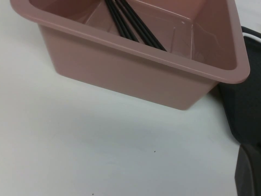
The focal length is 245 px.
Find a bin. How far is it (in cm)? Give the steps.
Position in the image: (138, 71)
Endpoints: (49, 55), (247, 55)
Apparent size = 247 - 49 = 198 px
Real size ≈ 20.5 cm
Depth = focal length * real size / apparent size = 245 * 20.5 / 198 = 25.4 cm
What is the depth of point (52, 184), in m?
0.203
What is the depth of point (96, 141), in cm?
24.1
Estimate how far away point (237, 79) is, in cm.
22.5
